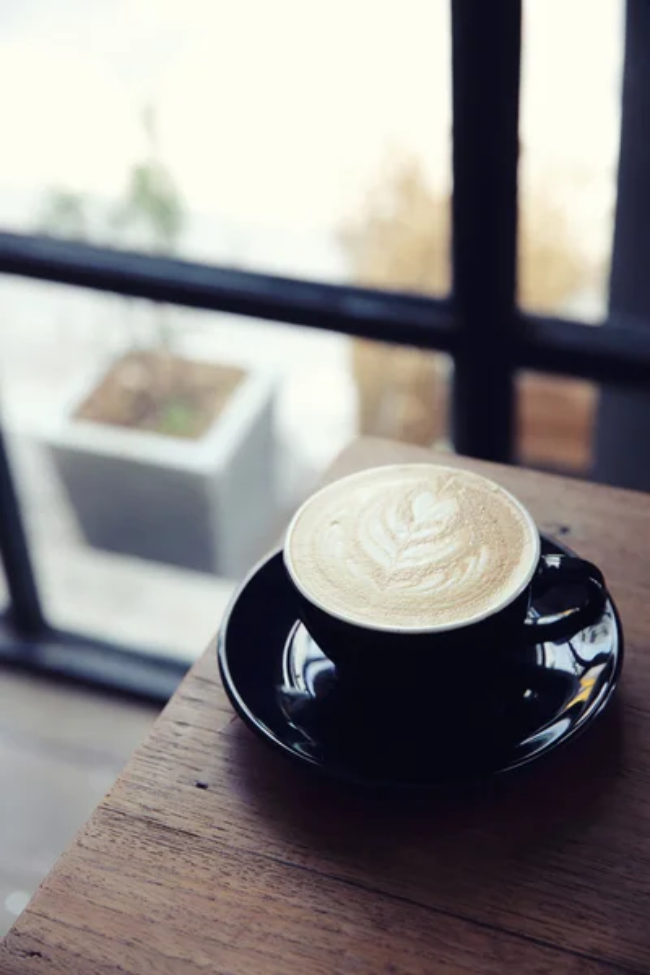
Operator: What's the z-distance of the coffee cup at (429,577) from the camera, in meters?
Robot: I'd say 0.682 m.
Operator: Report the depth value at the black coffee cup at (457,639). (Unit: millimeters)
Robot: It's 657 mm away.
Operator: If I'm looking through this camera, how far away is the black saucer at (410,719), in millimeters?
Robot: I'd say 689 mm.
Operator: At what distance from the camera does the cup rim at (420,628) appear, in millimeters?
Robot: 656 mm.
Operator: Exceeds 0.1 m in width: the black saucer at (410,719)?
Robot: Yes.
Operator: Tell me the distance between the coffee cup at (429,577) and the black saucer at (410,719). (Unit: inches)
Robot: Looks like 2.2 in.
